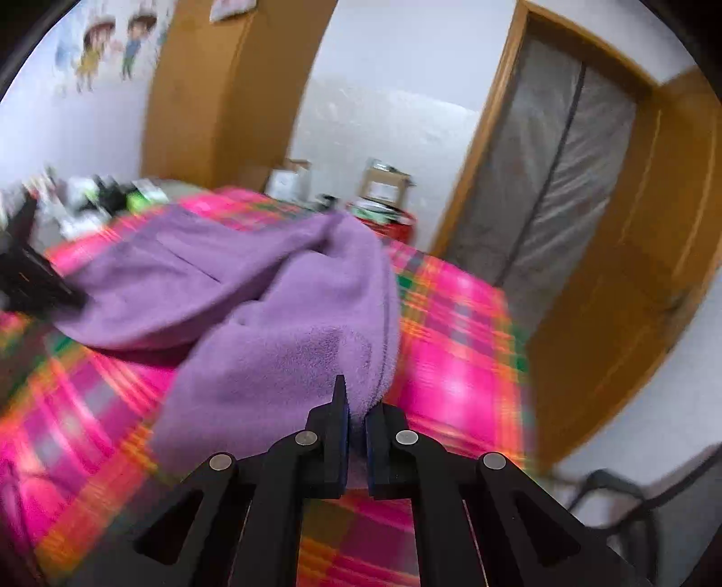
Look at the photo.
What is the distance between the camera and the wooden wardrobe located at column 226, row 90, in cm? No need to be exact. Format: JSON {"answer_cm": 78}
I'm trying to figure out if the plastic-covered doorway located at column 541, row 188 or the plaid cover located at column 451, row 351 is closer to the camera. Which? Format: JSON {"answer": "plaid cover"}
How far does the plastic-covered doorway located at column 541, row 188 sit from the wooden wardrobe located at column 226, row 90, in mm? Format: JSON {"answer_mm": 1641}
